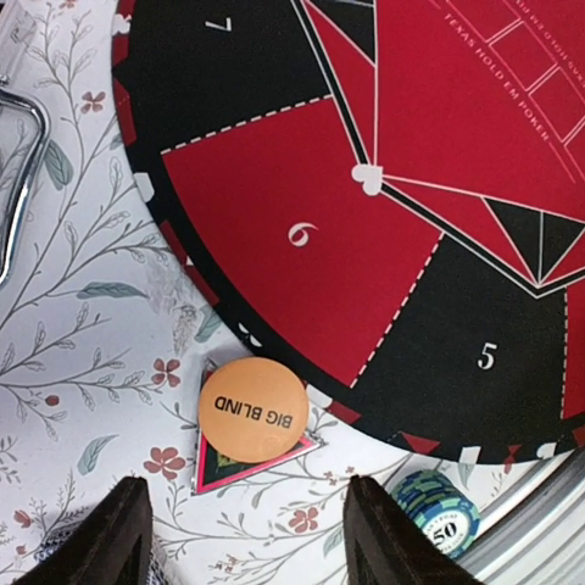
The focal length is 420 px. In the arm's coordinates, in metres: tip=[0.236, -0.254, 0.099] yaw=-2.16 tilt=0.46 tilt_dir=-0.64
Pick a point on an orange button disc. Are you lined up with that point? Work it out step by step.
Orange button disc: pixel (254, 408)
Going straight down, the gripper lands at: (245, 409)
Error right in the picture ≈ 0.004 m
Error up in the picture ≈ 0.001 m
Picture right, in the arm's axes = (cos(yaw), sin(yaw)) = (cos(-2.16), sin(-2.16)) = (-0.556, -0.831)
Picture up, in the arm's axes = (-sin(yaw), cos(yaw)) = (0.831, -0.556)
Move = error right × picture right + error up × picture up = 0.004 × (-0.556, -0.831) + 0.001 × (0.831, -0.556) = (-0.001, -0.004) m
New position = tip + move = (0.236, -0.254) + (-0.001, -0.004) = (0.235, -0.258) m
Length of the move = √((-0.001)² + (-0.004)²) = 0.004 m
Lined up (within 0.02 m)? 0.004 < 0.02, so yes
